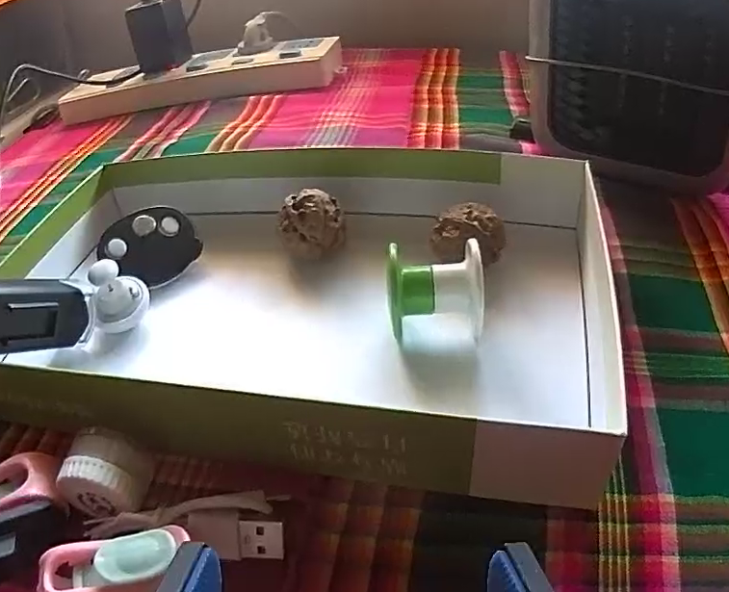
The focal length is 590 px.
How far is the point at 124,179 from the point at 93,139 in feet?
0.625

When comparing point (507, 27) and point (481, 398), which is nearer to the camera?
point (481, 398)

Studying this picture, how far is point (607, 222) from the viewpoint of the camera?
0.266 meters

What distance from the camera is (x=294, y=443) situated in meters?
0.158

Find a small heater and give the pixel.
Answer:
[648,60]

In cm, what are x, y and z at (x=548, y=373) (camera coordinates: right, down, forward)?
(6.2, 2.5, 19.1)

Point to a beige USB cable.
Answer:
(239,527)

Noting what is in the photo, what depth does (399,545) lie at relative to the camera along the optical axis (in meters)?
0.149

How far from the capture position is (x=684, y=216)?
269 millimetres

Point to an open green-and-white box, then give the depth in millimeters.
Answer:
(451, 459), 149 millimeters

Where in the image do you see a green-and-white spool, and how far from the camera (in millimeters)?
(436, 291), 196 millimeters

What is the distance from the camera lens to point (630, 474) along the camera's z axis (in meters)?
0.159

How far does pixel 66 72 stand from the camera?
25.31 inches

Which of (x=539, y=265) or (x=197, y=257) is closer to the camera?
(x=539, y=265)

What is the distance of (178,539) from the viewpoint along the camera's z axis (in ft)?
0.438

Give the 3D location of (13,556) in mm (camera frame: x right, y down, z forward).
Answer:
(-95, 66, 128)

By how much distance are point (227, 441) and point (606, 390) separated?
0.112 m

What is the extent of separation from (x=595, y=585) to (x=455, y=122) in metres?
0.302

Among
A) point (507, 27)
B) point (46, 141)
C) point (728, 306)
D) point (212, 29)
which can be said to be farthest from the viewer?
point (212, 29)

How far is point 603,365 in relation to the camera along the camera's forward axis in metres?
0.171

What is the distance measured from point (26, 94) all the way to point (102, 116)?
0.202 metres
